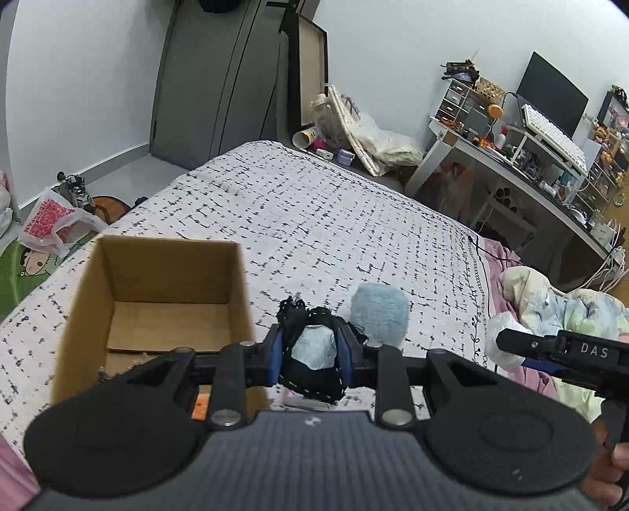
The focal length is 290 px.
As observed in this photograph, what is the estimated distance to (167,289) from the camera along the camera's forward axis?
0.299 metres

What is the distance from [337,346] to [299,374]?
0.022 m

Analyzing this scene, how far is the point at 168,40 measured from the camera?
3.543 ft

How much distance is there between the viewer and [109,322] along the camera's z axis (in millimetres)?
256

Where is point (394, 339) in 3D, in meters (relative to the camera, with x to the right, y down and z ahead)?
(0.088, 0.082, 0.294)

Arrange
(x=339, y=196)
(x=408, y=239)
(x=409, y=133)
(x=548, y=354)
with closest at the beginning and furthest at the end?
(x=548, y=354) → (x=408, y=239) → (x=339, y=196) → (x=409, y=133)

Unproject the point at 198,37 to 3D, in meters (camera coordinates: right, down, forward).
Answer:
(-0.563, -1.120, 1.058)

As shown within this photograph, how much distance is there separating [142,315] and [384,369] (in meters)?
0.297

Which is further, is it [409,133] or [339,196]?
[409,133]

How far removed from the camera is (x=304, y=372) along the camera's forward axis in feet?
0.427

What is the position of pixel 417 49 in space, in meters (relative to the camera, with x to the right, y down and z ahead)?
(0.421, -0.844, 0.881)

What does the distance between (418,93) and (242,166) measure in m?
0.846

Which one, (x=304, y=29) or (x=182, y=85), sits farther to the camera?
(x=182, y=85)

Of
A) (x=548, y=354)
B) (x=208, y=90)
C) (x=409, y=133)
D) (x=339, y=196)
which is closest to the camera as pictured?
(x=548, y=354)

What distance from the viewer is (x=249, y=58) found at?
3.567 feet

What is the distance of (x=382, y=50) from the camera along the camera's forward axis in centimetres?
93.3

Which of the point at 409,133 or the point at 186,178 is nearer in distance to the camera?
the point at 186,178

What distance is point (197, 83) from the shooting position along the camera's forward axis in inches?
47.62

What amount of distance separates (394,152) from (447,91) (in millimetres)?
333

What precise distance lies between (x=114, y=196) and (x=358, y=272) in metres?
1.250

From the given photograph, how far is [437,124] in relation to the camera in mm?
837

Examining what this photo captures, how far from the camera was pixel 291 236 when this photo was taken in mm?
473

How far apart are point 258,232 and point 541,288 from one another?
60.5cm
